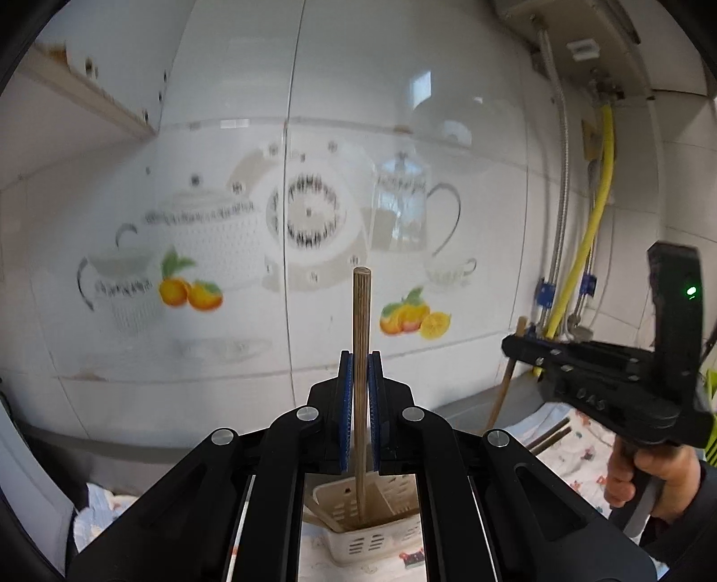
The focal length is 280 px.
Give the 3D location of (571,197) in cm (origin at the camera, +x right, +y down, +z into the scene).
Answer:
(38.7, -17.0, 38.0)

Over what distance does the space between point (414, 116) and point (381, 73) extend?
61 mm

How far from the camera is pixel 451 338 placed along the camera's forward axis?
0.35 metres

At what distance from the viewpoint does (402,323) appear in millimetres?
315

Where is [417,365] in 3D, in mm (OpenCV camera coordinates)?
(72, 97, 342)

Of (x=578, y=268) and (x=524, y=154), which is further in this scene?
(x=578, y=268)

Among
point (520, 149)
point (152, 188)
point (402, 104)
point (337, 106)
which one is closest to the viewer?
point (152, 188)

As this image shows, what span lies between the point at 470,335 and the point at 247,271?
29.9 cm

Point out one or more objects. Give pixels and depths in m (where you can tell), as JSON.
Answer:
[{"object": "cream utensil caddy", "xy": [359, 506]}, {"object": "tiled wall", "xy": [403, 90], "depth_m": 0.237}, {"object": "patterned cloth", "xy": [583, 457]}, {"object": "chopstick", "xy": [361, 340]}]

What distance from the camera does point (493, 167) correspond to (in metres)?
0.30

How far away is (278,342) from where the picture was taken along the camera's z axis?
26.8 centimetres

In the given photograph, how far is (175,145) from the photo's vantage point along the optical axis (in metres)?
0.18

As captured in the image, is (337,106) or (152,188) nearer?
(152,188)

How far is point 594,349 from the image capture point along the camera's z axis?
156 mm

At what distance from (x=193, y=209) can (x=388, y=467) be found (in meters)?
0.24

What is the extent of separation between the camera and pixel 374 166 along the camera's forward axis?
0.25 meters

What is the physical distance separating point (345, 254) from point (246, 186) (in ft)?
0.38

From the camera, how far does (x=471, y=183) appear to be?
0.30m
